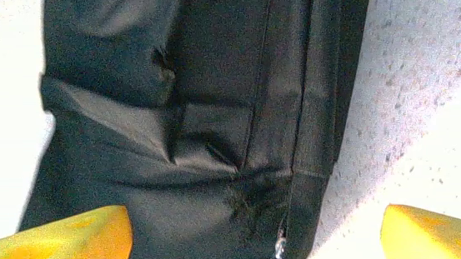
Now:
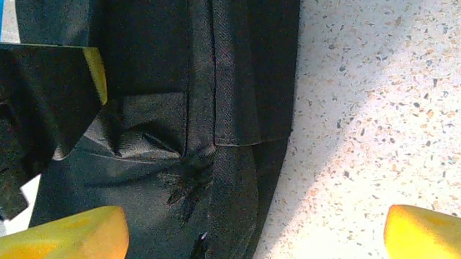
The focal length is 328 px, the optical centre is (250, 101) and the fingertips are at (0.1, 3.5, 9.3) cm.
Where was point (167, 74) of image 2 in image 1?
[235, 87]
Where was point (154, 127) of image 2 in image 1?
[215, 139]
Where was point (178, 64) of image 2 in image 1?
[249, 80]
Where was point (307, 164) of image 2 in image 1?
[350, 190]
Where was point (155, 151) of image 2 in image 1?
[213, 163]
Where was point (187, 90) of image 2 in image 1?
[253, 106]
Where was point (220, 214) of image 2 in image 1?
[291, 238]
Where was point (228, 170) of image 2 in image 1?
[306, 198]
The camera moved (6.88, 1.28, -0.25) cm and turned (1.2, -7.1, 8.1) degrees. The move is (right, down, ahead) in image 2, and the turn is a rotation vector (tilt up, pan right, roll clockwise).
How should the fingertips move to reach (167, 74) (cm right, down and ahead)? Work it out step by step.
In image 1: (235, 87)
Lens distortion: small
Without the rotation = (235, 87) rotated by (-1.2, 7.1, -8.1) degrees = (274, 93)
Parallax in x = 274 - 167 = 107 px
Pixels from centre = 274 - 250 = 24 px
Depth = (focal length * move right - pixels from centre * move ahead) / parallax = (328 * 6.88 - 24 * (-0.25)) / 107 = (2256.64 - (-6)) / 107 = 2262.64 / 107 = 21.1 cm
Right of the camera = (x - centre x) * depth / focal length = (167 - 250) * 21.1 / 328 = -5.3 cm
Down from the camera = (y - centre y) * depth / focal length = (74 - 101) * 21.1 / 328 = -1.7 cm
From the fingertips = (right, down, depth) - fingertips = (-5.3, -1.7, 21.1) - (0.1, 3.5, 9.3) = (-5.4, -5.2, 11.8) cm
Between the fingers? no
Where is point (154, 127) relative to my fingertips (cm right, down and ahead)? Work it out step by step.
In image 1: (215, 139)
Lens distortion: small
Without the rotation = (215, 139) rotated by (-1.2, 7.1, -8.1) degrees = (262, 147)
Parallax in x = 262 - 154 = 108 px
Pixels from centre = 262 - 250 = 12 px
Depth = (focal length * move right - pixels from centre * move ahead) / parallax = (328 * 6.88 - 12 * (-0.25)) / 108 = (2256.64 - (-3)) / 108 = 2259.64 / 108 = 20.9 cm
Right of the camera = (x - centre x) * depth / focal length = (154 - 250) * 20.9 / 328 = -6.1 cm
Down from the camera = (y - centre y) * depth / focal length = (127 - 101) * 20.9 / 328 = 1.7 cm
From the fingertips = (right, down, depth) - fingertips = (-6.1, 1.7, 20.9) - (0.1, 3.5, 9.3) = (-6.2, -1.8, 11.6) cm
Between the fingers? no
